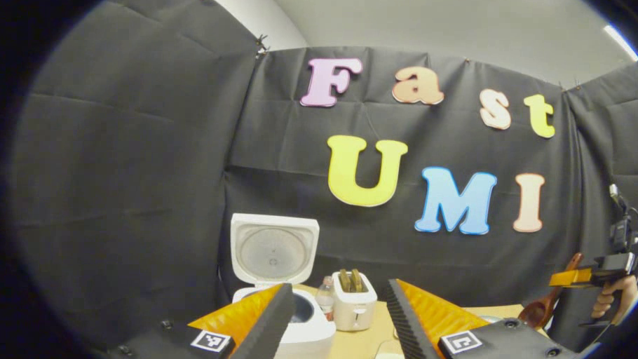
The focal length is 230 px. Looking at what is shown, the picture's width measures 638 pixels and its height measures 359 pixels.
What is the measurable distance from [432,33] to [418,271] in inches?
114.57

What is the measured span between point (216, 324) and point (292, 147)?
1061mm

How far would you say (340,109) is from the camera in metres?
1.08

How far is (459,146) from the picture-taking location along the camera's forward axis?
2.888 feet

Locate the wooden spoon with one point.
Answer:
[542, 310]

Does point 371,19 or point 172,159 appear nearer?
point 172,159

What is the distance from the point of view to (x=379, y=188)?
0.96 m

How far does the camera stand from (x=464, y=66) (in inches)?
35.30

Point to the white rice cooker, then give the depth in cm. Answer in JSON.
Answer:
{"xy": [307, 338], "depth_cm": 39.2}

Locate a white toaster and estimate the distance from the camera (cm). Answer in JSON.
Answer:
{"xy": [353, 303], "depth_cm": 61.0}

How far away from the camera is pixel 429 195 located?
90.6 cm

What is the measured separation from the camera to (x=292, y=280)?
68.3cm

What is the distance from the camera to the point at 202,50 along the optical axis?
2.691 ft

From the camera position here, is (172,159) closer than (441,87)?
Yes

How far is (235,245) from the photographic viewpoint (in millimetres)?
609

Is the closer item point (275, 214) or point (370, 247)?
point (370, 247)

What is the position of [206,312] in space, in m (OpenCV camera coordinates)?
(-0.669, 0.838, 0.941)

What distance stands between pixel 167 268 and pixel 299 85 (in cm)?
125.2

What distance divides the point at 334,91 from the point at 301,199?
66.4 centimetres

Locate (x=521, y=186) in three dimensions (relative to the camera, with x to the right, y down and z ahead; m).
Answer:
(0.967, 0.035, 0.751)
